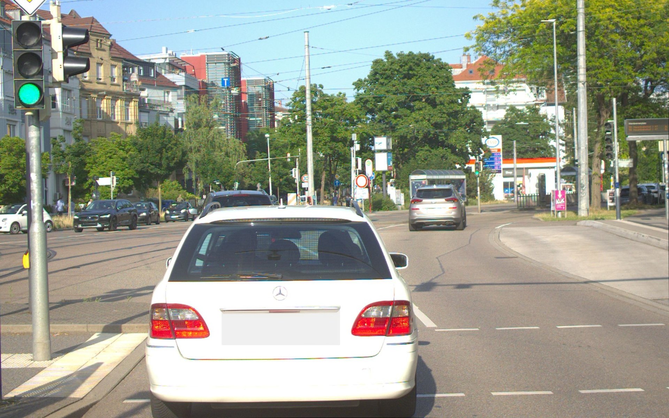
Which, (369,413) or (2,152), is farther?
(2,152)

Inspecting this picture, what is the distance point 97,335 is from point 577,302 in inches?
264

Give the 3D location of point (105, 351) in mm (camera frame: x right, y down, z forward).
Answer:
(-2245, 1443, 11819)

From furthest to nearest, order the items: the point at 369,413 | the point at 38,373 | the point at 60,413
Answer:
the point at 38,373 > the point at 60,413 > the point at 369,413

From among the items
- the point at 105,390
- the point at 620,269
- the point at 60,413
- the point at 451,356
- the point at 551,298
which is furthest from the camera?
the point at 620,269

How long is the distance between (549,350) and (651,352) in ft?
3.12

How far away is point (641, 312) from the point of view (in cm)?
1475

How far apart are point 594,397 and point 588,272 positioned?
12.4 m

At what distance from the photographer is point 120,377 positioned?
1026 cm

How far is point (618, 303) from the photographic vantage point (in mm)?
16066

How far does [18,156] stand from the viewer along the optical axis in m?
68.8

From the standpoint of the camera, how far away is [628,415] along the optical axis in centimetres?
830

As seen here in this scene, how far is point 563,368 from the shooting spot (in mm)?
10538

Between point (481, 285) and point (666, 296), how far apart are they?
3546 mm

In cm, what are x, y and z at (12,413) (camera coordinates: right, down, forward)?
(-219, 142, 815)

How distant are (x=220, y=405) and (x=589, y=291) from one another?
1193 centimetres

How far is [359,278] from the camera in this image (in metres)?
7.06

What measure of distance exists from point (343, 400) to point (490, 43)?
175ft

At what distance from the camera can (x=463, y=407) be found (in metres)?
8.77

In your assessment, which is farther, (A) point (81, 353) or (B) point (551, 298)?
(B) point (551, 298)

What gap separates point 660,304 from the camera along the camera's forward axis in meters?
15.7

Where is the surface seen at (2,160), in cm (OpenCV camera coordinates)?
(-1903, -251, 6890)

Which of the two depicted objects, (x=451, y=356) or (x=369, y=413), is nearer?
(x=369, y=413)
